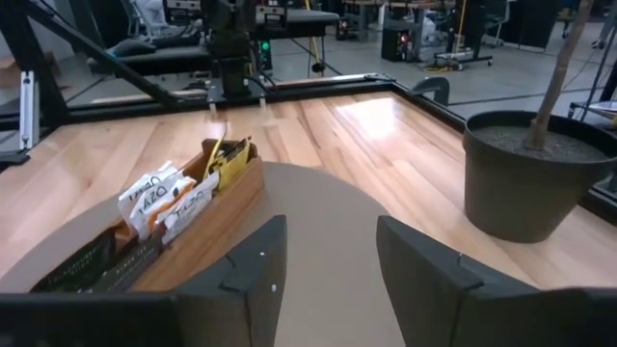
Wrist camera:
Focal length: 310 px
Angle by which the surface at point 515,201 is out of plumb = 12°
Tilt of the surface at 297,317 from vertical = 89°
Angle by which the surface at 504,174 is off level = 79°
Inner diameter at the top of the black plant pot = 0.11 meters
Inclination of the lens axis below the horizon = 31°
